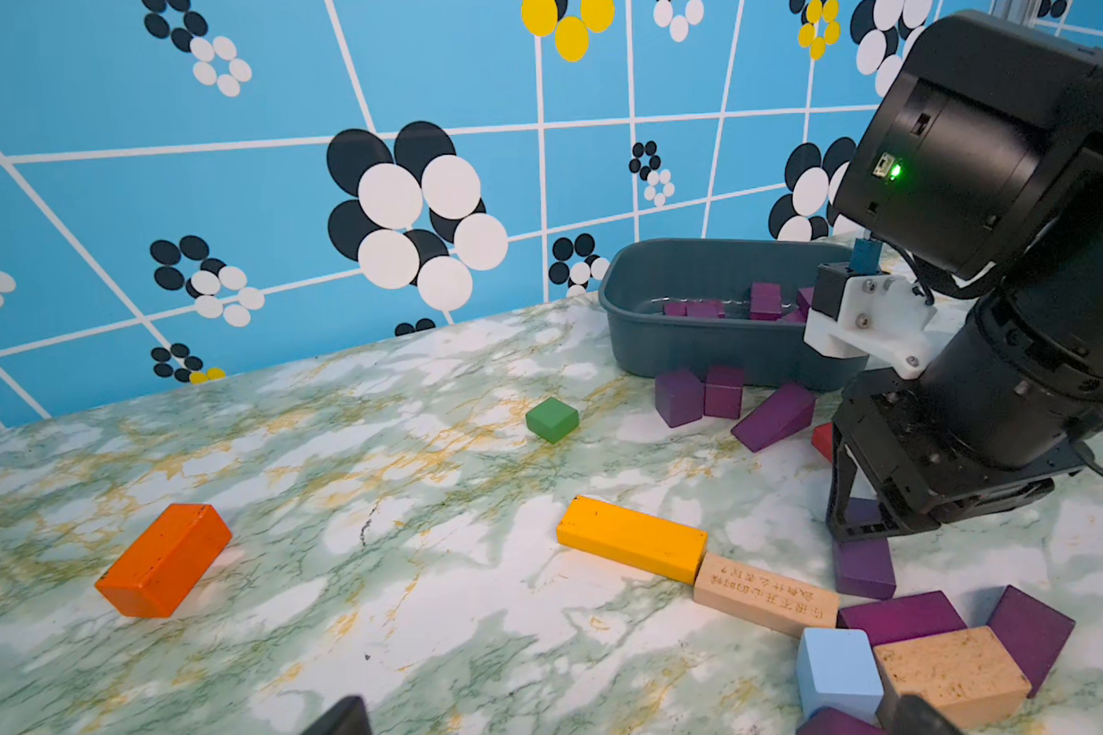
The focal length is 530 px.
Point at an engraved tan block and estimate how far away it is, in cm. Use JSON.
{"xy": [957, 667], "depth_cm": 24.3}
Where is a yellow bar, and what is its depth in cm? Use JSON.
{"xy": [658, 545], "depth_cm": 32.0}
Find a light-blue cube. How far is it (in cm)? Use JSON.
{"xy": [836, 660], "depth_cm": 24.6}
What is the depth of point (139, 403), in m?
0.485
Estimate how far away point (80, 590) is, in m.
0.332
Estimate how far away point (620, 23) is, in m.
0.501
